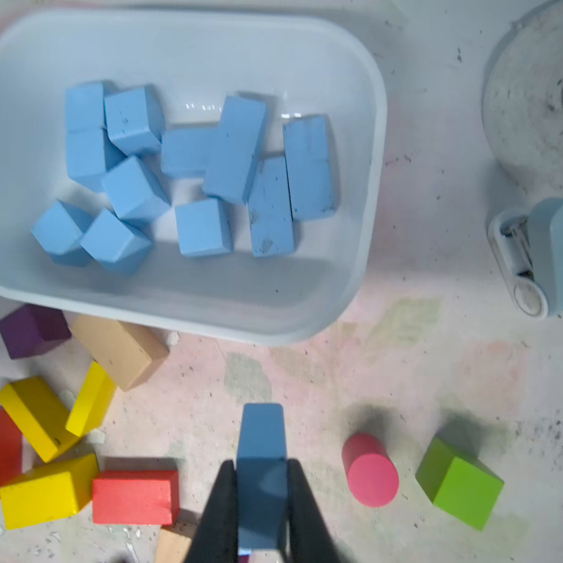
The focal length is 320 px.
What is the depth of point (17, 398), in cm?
22.4
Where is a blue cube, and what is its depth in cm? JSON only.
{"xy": [135, 120], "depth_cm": 21.7}
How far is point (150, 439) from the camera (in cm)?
23.9
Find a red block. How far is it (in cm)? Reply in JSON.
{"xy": [135, 497], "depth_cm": 22.3}
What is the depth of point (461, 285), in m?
0.214
